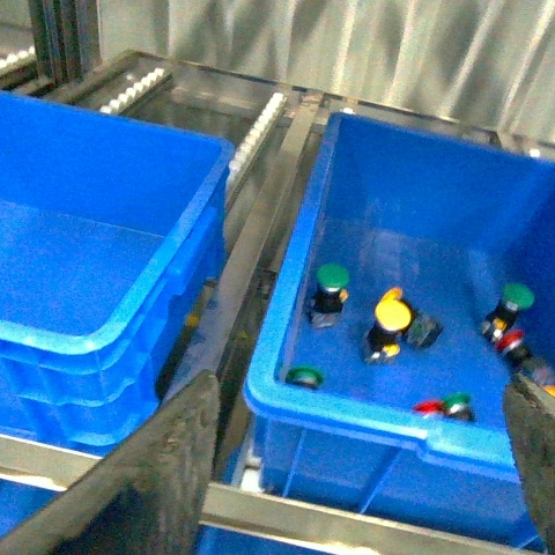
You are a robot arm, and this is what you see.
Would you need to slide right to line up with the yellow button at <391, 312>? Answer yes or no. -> yes
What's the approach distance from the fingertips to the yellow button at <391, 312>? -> ~34.5 centimeters
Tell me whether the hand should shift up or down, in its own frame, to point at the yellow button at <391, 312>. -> down
